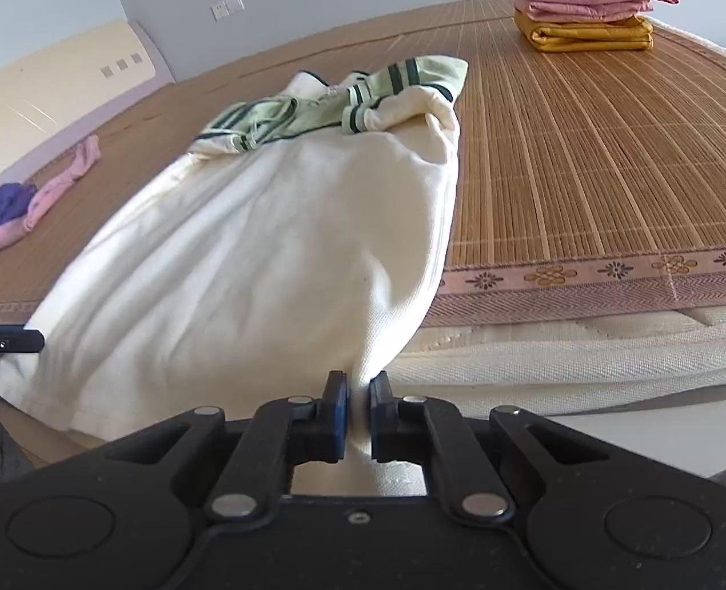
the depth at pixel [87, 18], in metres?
Roughly 1.396 m.
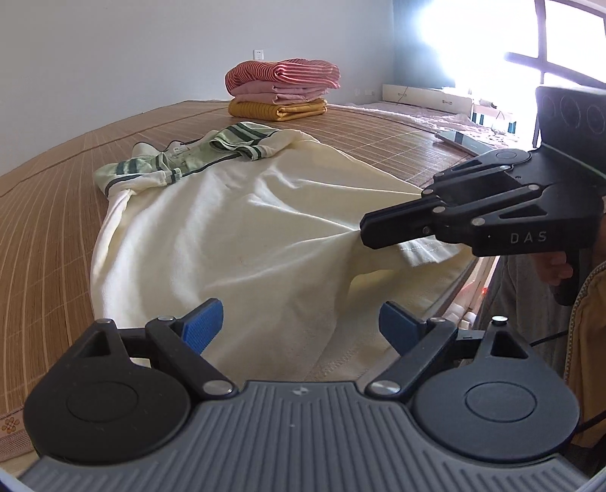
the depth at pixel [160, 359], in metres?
Roughly 0.073 m.
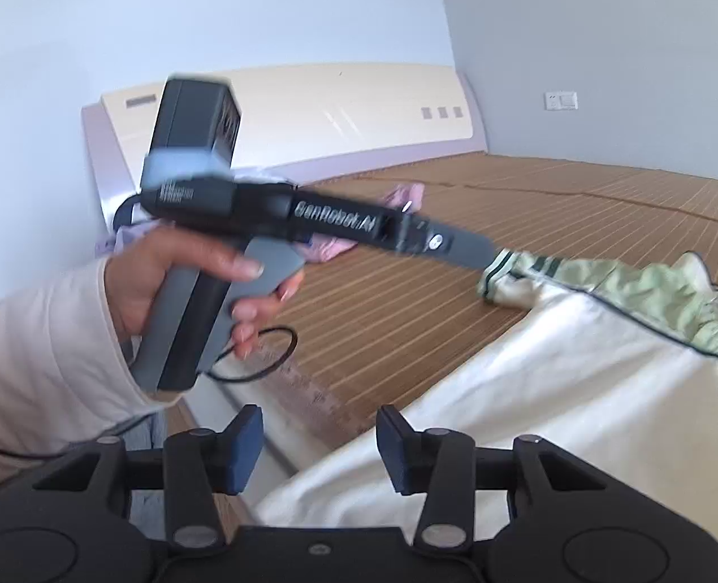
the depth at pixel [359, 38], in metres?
Roughly 1.655 m.
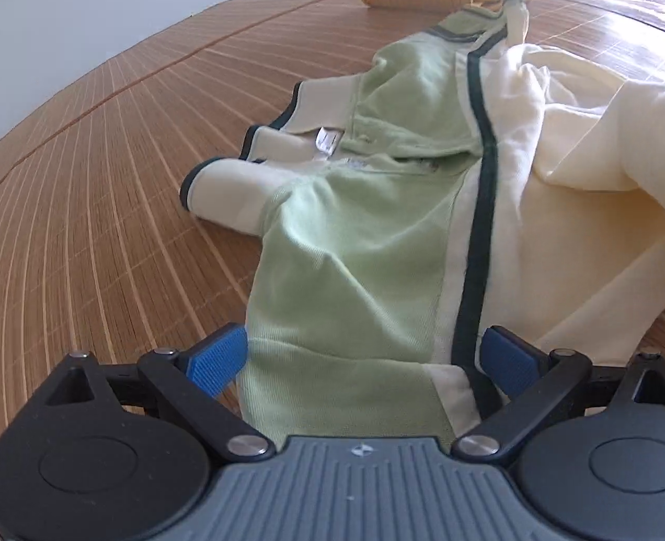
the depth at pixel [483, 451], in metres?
Roughly 0.058 m.
